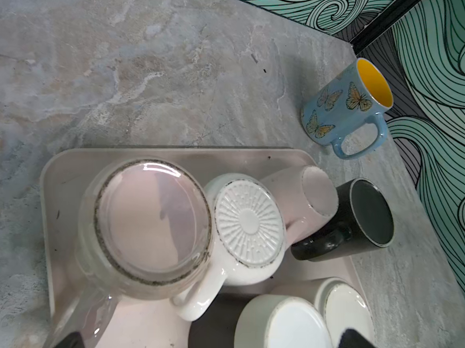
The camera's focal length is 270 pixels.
For a loop over y counting up from 0 in top-left-origin pixel coordinates, which is reached first, the handle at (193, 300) or the blue butterfly mug?
the blue butterfly mug
Which way would you flick the blue butterfly mug, left or right from the camera's view, to widen its gap to the handle?
right
Raising the minimum range of a depth filter until one of the handle or the blue butterfly mug is dropped, which goes first?
the handle
To reach the blue butterfly mug from the image centre, should the gripper move towards or away from the image's left edge?
away from
If the screen darkens row by row starting at the bottom, which of the handle or the blue butterfly mug goes dark first?
the handle
If they were matching objects, which would take up more pixels in this wrist-camera shot, the blue butterfly mug or the handle?
the handle
